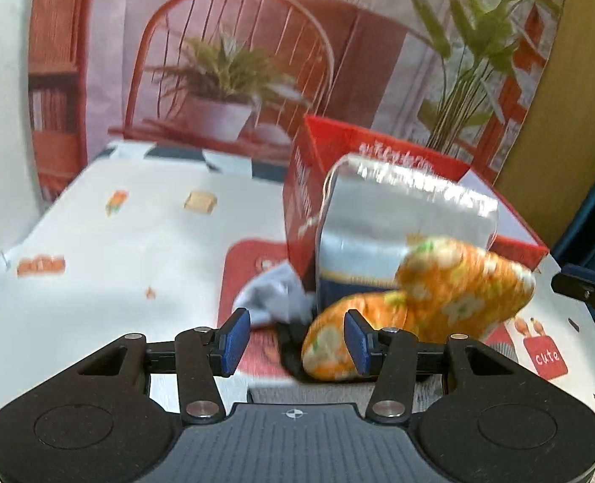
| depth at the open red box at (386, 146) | 43 cm. |
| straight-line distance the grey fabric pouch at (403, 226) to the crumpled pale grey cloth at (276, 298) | 11 cm. |
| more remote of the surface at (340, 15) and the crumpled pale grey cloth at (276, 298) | The surface at (340, 15). |
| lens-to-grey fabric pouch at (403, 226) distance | 23 cm. |
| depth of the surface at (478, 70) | 52 cm. |
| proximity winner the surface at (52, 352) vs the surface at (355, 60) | The surface at (52, 352). |
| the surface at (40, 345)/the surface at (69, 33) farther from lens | The surface at (69, 33). |
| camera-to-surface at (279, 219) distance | 40 cm. |
